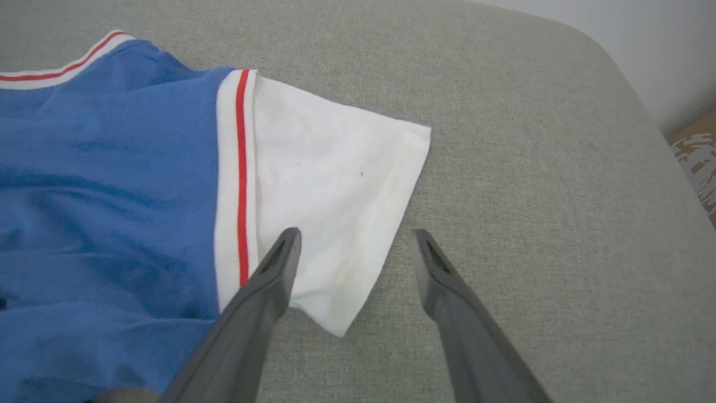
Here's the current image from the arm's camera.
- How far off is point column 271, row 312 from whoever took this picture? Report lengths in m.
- About 0.078 m from the camera.
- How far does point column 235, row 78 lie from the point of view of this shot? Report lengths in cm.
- It's roughly 16.8 cm from the lens.
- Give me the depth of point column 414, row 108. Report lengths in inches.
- About 8.1 in.
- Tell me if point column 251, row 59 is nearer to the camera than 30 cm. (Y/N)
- Y
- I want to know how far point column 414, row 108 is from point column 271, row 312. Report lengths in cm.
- The distance is about 18.1 cm.
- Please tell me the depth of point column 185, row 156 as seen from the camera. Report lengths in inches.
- 6.0 in, roughly.
